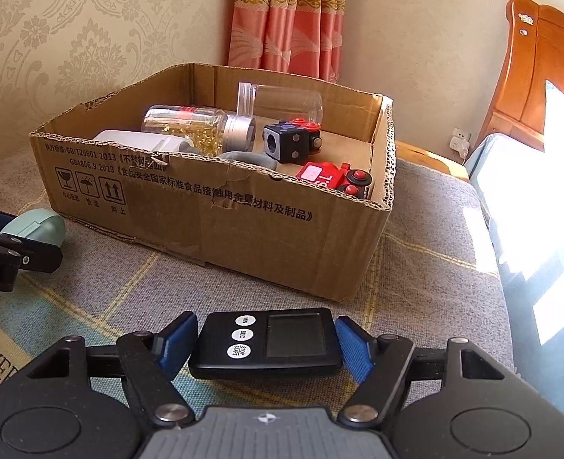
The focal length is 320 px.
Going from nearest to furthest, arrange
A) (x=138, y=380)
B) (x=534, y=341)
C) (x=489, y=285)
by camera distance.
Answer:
1. (x=138, y=380)
2. (x=489, y=285)
3. (x=534, y=341)

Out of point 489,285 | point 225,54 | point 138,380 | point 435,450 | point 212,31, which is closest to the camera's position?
point 435,450

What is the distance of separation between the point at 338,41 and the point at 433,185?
0.99m

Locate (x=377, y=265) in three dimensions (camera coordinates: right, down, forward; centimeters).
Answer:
(7.1, 2.6, 22.8)

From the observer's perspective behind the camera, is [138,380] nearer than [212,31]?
Yes

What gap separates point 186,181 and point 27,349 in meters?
0.14

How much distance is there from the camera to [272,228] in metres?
0.17

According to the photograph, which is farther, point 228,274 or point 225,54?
point 225,54

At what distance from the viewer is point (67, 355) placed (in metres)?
0.07

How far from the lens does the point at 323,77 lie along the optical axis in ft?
3.32

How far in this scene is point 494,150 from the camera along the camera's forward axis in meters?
0.94

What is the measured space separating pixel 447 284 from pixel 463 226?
93mm

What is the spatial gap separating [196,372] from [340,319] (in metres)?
0.06

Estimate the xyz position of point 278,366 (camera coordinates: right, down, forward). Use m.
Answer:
(-0.001, 0.053, 0.116)

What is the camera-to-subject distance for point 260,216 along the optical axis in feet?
0.54

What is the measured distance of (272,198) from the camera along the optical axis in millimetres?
156

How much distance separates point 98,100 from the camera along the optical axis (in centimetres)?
23.8

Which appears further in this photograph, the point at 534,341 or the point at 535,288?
the point at 535,288

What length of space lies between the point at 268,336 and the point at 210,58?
811 millimetres

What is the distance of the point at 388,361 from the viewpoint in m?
0.08

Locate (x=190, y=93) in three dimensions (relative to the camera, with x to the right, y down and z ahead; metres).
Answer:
(-0.118, -0.180, 0.382)

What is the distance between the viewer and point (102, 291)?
7.06 inches
